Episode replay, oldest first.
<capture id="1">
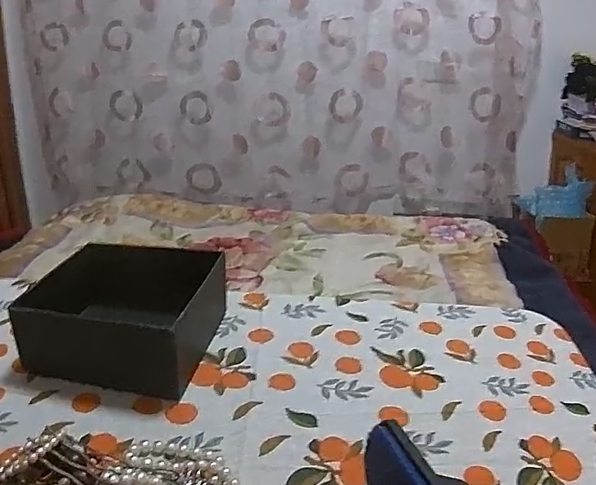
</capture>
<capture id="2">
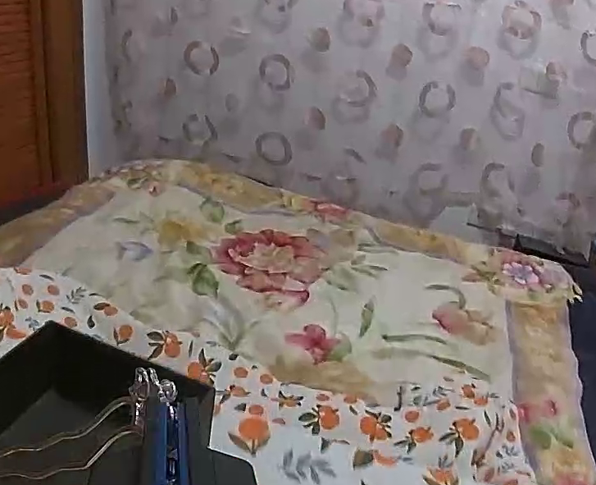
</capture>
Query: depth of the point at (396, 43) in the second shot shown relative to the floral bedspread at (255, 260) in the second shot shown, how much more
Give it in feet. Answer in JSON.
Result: {"answer_ft": 2.4}
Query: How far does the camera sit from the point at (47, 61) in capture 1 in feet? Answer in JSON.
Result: {"answer_ft": 6.7}
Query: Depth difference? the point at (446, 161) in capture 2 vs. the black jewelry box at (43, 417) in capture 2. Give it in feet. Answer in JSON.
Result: {"answer_ft": 5.5}
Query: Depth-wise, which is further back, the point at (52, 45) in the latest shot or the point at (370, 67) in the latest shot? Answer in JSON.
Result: {"answer": "point at (370, 67) in the latest shot"}
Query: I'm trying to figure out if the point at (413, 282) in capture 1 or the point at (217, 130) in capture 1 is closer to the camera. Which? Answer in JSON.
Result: {"answer": "point at (413, 282) in capture 1"}
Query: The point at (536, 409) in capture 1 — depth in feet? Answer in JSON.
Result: {"answer_ft": 1.0}
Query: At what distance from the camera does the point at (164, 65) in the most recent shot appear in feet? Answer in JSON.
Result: {"answer_ft": 6.8}
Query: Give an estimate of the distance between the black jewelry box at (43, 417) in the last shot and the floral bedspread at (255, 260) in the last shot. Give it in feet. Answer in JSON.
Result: {"answer_ft": 2.7}
